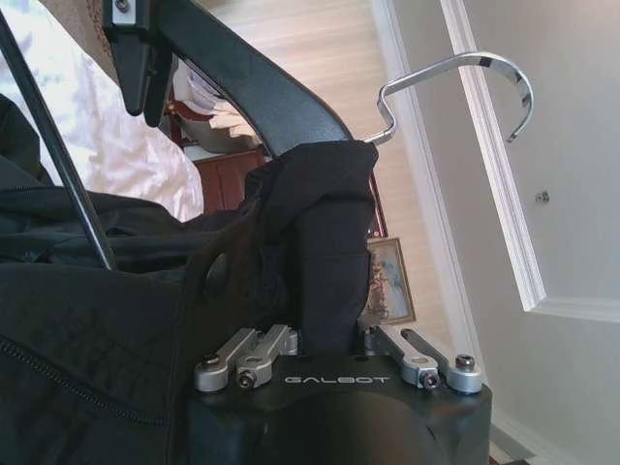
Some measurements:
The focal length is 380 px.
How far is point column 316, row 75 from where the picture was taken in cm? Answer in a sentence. The camera is separated from point column 316, row 75 by 397 cm.
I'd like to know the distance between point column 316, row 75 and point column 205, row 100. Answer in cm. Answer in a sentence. Point column 316, row 75 and point column 205, row 100 sit about 135 cm from each other.
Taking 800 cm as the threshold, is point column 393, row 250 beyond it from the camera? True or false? False.
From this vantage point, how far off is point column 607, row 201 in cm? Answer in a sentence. The z-distance from the camera to point column 607, row 201 is 193 cm.
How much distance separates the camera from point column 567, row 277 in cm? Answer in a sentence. The distance from the camera to point column 567, row 277 is 234 cm.
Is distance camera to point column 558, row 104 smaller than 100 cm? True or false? False.
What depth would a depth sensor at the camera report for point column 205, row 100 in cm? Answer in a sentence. Point column 205, row 100 is at a depth of 319 cm.
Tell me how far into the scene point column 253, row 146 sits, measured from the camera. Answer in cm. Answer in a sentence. The distance between the lens and point column 253, row 146 is 327 cm.
